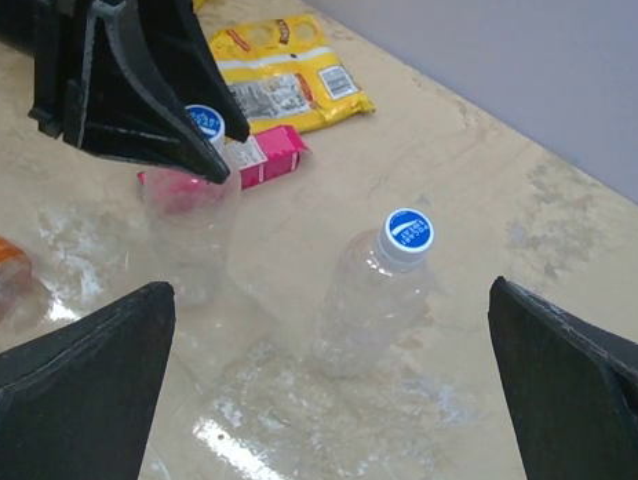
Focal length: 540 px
### The spot at pixel (109,269) — depth?
That's 48.7 centimeters.

### The spot at pixel (120,221) — depth?
That's 51.2 centimeters.

### The spot at pixel (141,203) — depth?
That's 52.5 centimeters.

### The spot at pixel (481,44) — depth?
That's 62.2 centimeters.

### The spot at pixel (331,272) — depth?
That's 52.4 centimeters.

### The spot at pixel (345,15) — depth?
That's 70.2 centimeters.

### What's the camera depth reading for the spot at pixel (369,279)?
Estimated at 34.0 centimeters.

